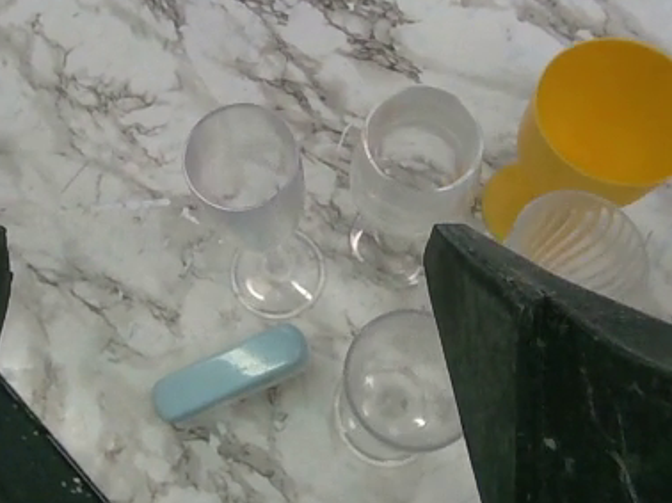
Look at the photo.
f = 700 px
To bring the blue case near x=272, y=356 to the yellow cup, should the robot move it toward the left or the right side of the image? right
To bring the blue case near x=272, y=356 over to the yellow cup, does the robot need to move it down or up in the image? up
